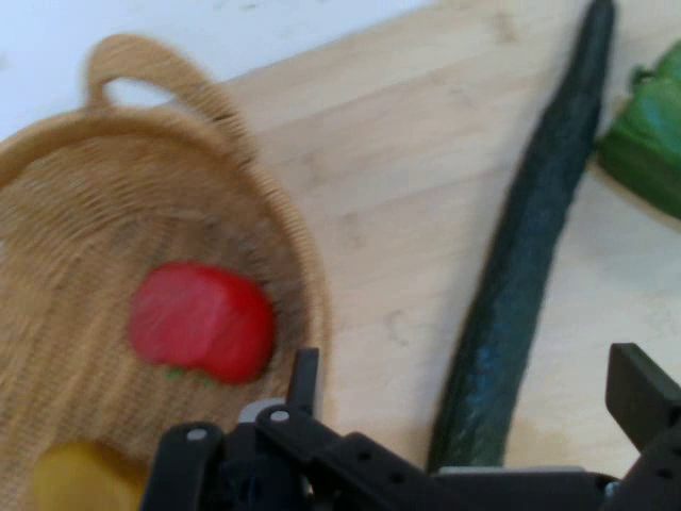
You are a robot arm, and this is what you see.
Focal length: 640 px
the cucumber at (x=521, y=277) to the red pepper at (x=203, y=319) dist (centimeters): 17
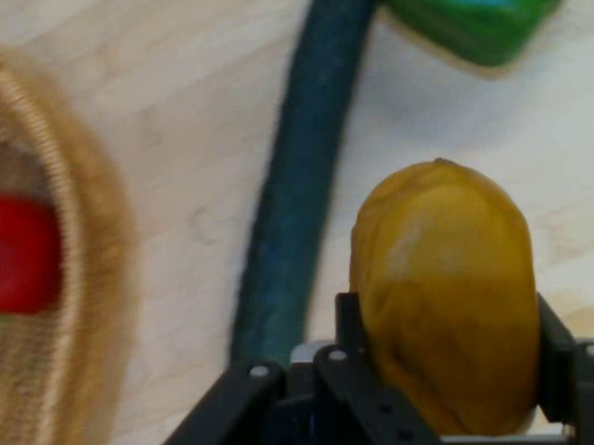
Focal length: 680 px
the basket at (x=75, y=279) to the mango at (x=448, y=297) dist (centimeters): 21
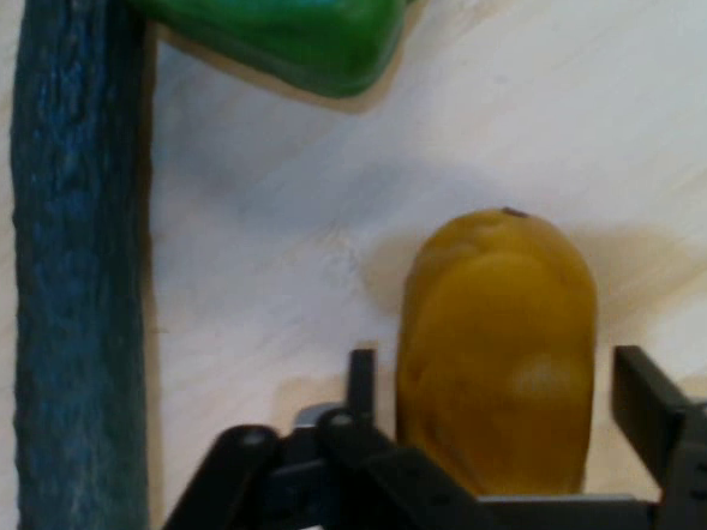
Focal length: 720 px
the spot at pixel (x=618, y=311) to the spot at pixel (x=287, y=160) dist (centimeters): 11
